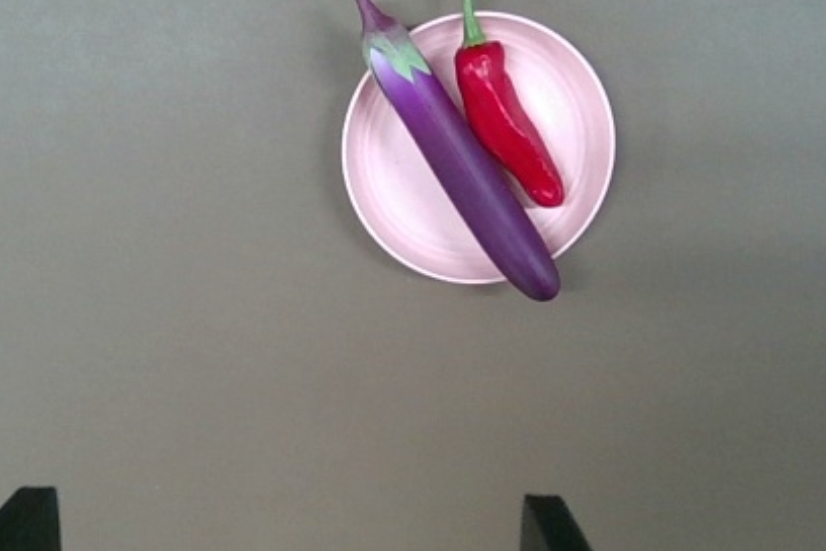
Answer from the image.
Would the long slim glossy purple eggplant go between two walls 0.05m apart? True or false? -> True.
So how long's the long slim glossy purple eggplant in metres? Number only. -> 0.252
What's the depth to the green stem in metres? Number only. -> 0.552
